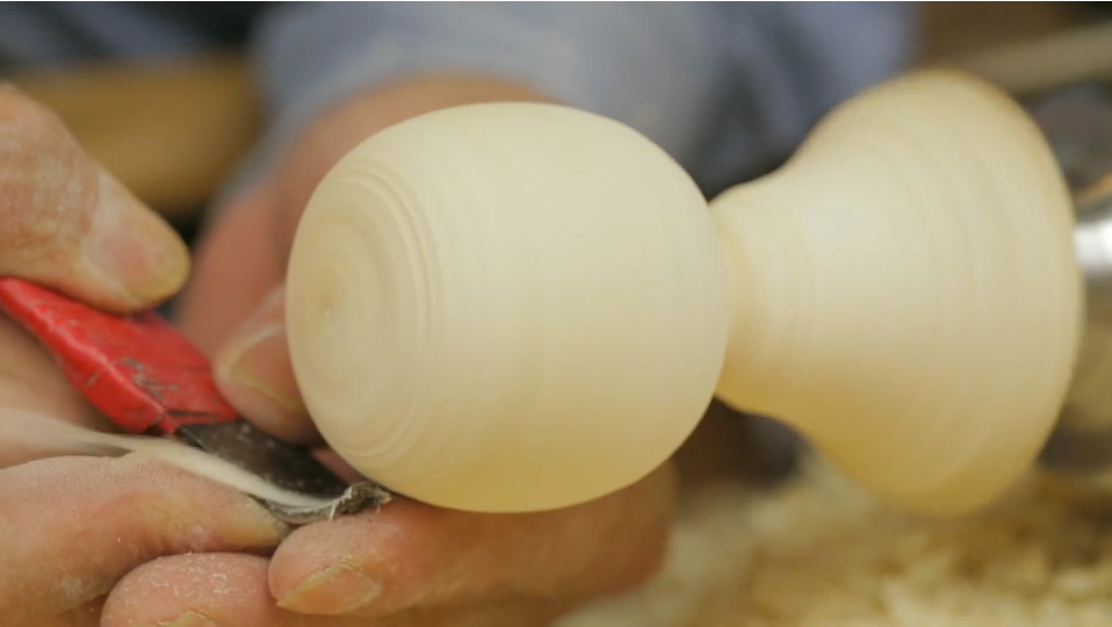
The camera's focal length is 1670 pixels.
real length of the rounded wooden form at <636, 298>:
4.1 inches.
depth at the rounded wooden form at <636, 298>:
8.4 inches.
